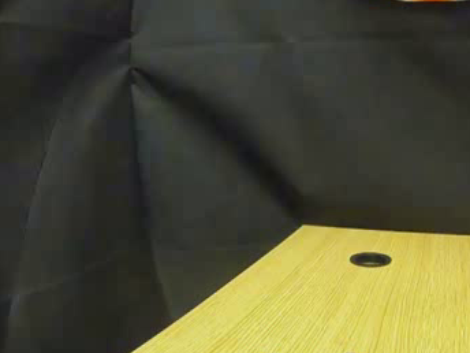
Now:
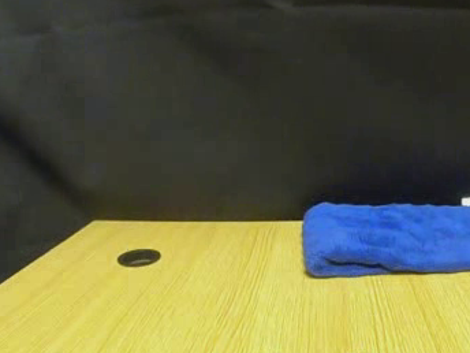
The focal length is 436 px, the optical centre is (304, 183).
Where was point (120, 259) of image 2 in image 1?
[352, 260]
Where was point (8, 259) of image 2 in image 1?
[207, 255]
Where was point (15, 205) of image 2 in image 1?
[224, 205]
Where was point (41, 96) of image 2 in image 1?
[272, 101]
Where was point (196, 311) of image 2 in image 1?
[452, 307]
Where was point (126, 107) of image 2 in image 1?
[359, 119]
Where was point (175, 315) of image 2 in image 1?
[435, 310]
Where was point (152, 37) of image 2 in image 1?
[390, 56]
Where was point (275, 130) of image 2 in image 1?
out of view
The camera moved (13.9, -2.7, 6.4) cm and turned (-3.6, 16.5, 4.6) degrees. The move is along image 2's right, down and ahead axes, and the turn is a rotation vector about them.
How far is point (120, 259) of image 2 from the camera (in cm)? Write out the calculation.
Same point in image 1: (352, 260)
Lens distortion: too large to triangulate
Estimated depth ≈ 50.9 cm
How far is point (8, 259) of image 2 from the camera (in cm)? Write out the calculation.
Same point in image 1: (207, 255)
Lens distortion: too large to triangulate
Estimated depth ≈ 61.9 cm
